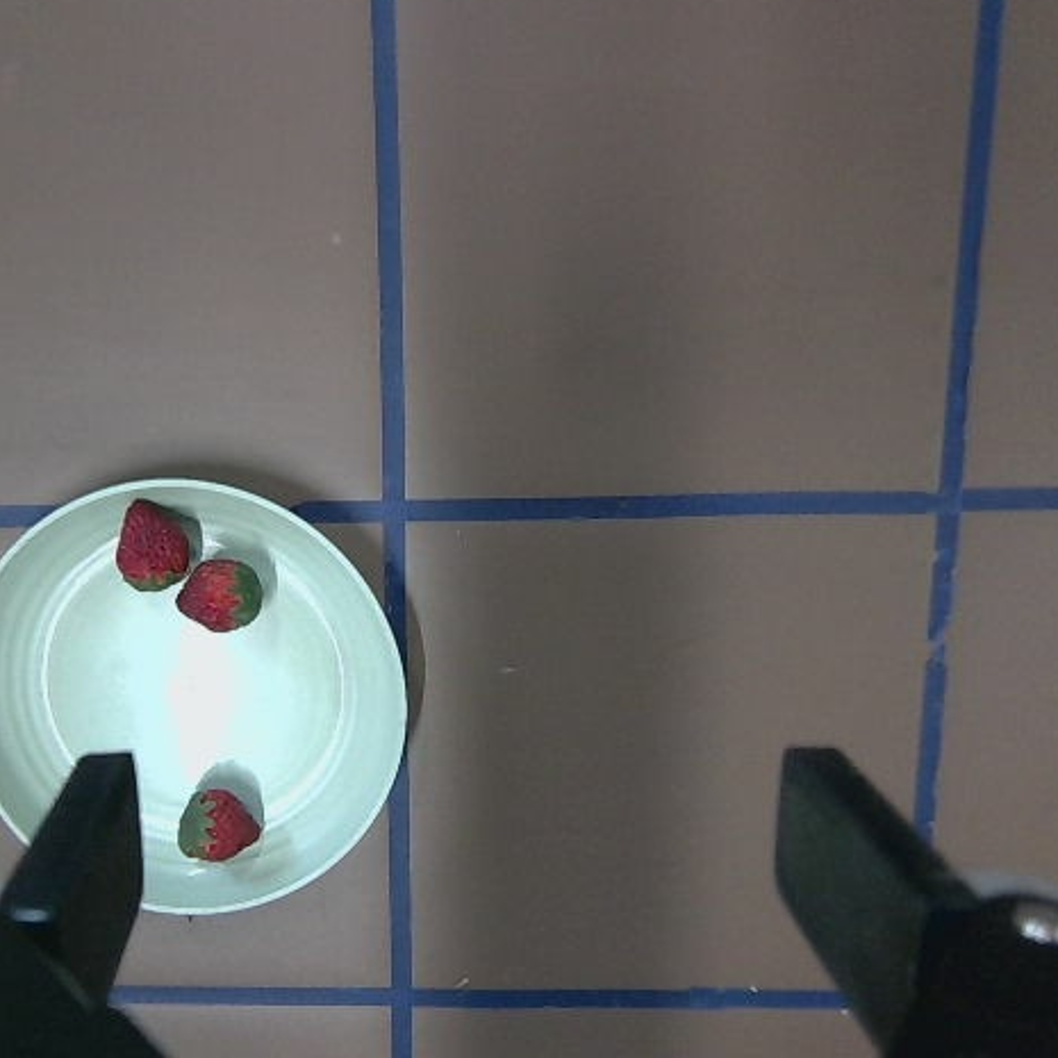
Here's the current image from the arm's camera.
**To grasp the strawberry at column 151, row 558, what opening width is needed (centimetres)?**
3.0 centimetres.

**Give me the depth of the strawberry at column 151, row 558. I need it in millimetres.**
449 millimetres.

